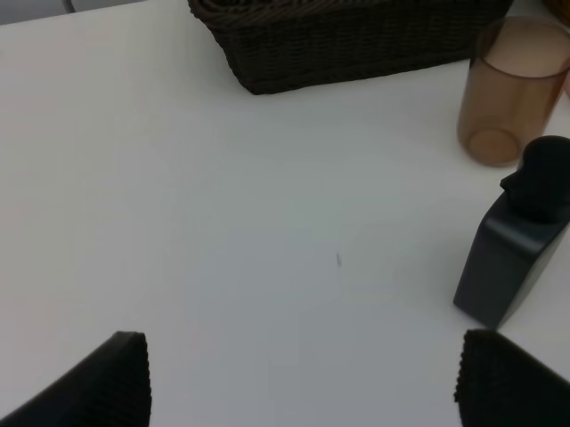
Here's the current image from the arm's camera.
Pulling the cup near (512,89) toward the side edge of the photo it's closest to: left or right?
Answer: right
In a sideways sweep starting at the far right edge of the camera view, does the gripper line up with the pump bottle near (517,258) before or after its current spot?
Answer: before
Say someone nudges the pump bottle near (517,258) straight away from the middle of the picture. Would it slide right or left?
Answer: right
